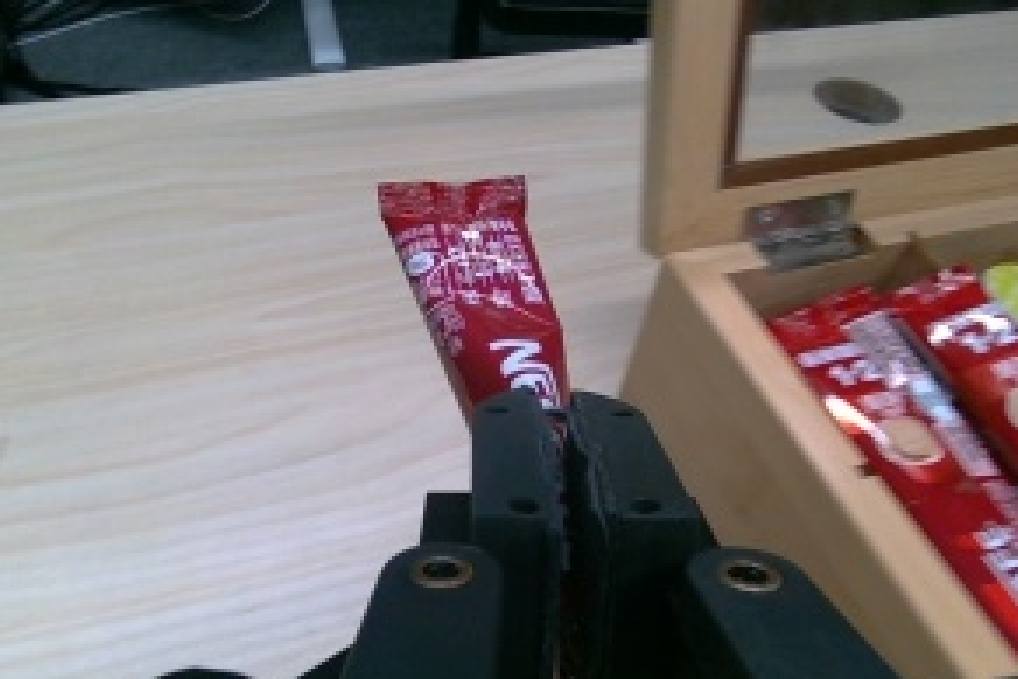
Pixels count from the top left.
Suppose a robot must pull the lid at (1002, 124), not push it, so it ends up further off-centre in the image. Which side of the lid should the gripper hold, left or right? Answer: right
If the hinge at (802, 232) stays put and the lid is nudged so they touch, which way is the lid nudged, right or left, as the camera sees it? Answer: left
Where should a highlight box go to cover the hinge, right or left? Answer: right
